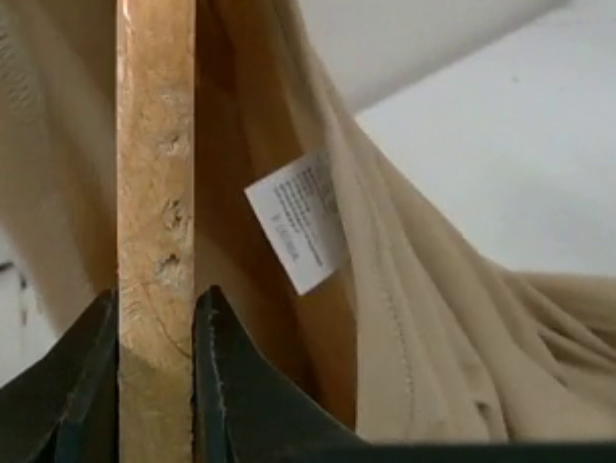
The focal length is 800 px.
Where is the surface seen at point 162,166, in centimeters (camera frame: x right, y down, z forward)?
(-2.0, -0.9, 11.0)

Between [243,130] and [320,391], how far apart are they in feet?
0.210

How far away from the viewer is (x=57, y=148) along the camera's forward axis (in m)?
0.161

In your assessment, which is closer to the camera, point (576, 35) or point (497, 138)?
point (497, 138)

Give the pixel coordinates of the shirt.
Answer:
[451, 300]

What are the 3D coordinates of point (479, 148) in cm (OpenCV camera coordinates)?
(14.1, -7.0, 69.4)

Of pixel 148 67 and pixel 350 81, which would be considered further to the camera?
pixel 350 81

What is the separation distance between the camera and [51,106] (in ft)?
0.515

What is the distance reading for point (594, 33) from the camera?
778mm

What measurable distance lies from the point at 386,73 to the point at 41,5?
0.682 m

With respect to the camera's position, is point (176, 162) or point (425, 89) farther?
point (425, 89)

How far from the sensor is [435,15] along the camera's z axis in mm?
796

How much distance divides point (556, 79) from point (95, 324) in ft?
2.240

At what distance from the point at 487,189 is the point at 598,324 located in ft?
0.620

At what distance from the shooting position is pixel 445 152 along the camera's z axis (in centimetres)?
70.6

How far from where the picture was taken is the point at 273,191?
0.167 meters

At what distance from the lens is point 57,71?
0.508ft

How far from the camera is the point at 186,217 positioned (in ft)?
0.368
